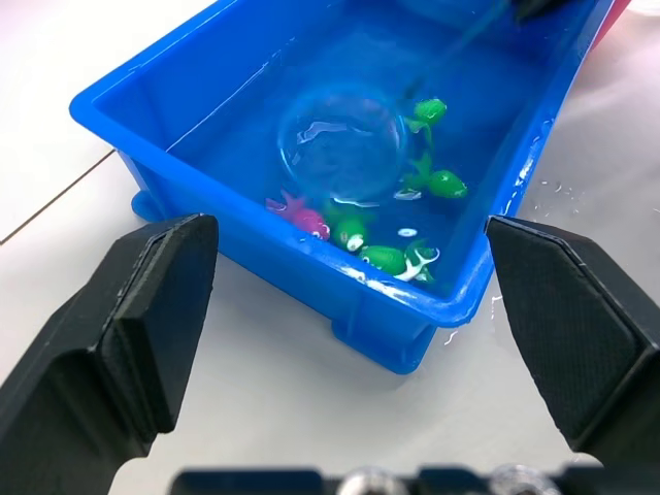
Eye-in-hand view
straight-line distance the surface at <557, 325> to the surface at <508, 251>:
2 cm
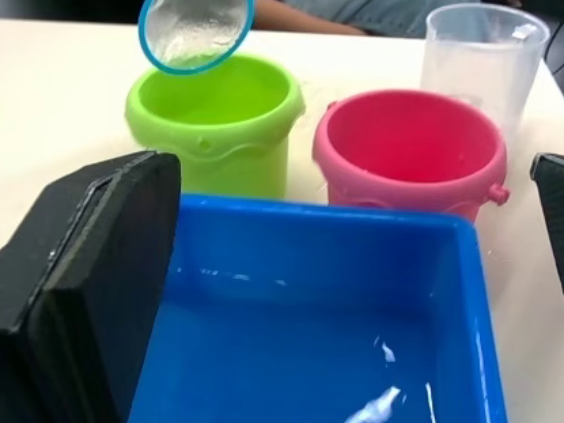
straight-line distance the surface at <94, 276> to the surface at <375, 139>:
31 cm
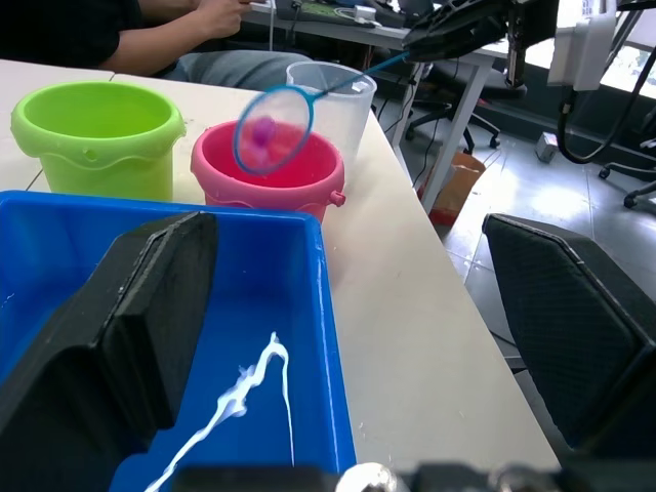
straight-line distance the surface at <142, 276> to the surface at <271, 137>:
27 cm
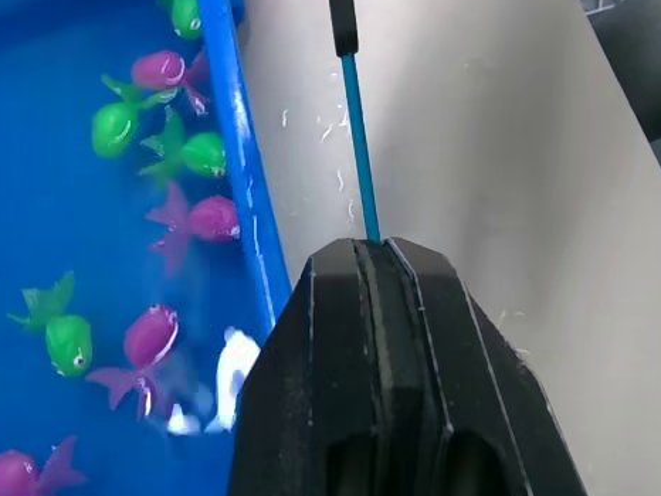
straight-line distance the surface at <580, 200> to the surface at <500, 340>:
20 cm
